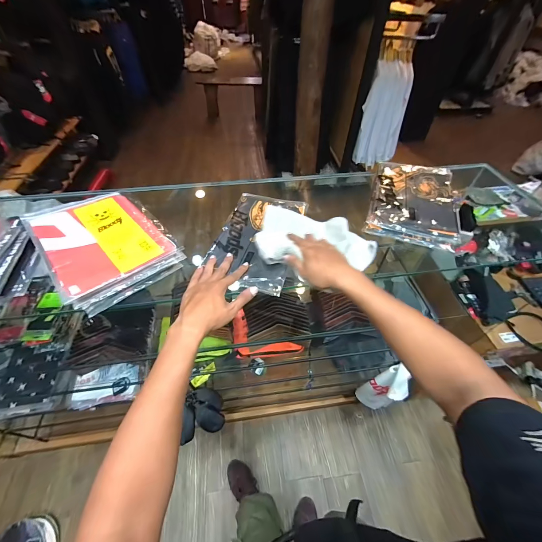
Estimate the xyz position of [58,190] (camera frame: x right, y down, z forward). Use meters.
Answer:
(-1.698, -0.644, 2.056)

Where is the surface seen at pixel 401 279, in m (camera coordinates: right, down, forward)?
(0.576, 0.036, 1.134)

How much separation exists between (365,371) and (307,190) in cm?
190.1

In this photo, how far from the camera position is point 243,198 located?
26.64 inches

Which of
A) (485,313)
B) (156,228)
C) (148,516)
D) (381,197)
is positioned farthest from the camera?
(485,313)

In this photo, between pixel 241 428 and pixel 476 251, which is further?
pixel 241 428

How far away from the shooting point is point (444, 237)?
0.571 metres

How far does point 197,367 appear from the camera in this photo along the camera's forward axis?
102.4cm

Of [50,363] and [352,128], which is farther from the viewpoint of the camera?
[352,128]

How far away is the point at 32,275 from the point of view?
1.688ft

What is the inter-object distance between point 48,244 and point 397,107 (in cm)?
251.6

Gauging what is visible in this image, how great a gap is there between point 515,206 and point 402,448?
1202mm

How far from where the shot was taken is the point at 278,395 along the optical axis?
139.0cm

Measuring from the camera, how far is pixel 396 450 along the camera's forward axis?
4.222 ft

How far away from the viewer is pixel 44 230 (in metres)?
0.521

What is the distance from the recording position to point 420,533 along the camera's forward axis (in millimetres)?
1089

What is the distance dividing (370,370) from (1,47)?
3.082m

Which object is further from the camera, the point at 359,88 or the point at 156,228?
the point at 359,88

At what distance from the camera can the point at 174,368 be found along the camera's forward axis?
36.5 centimetres

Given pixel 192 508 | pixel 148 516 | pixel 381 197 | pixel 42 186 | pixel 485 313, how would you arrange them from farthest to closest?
pixel 42 186
pixel 192 508
pixel 485 313
pixel 381 197
pixel 148 516

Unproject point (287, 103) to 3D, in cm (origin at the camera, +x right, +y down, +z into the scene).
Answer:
(14.9, -150.3, 230.1)

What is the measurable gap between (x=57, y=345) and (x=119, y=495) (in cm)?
78.7

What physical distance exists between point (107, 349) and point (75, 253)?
1.392 ft
